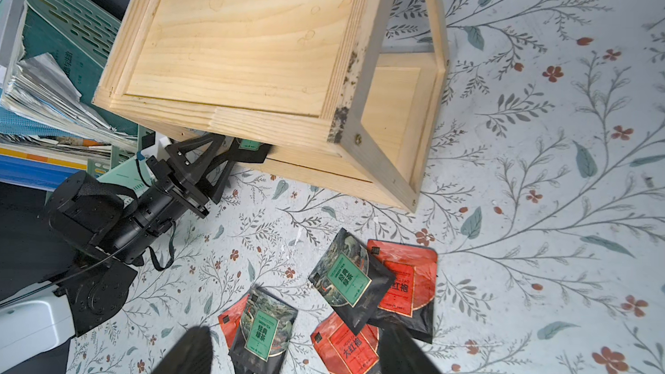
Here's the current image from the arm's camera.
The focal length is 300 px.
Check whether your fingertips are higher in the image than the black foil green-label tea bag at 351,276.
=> no
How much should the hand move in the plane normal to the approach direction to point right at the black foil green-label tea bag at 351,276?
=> right by 61 mm; down by 178 mm
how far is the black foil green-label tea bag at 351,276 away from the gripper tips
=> 281 mm
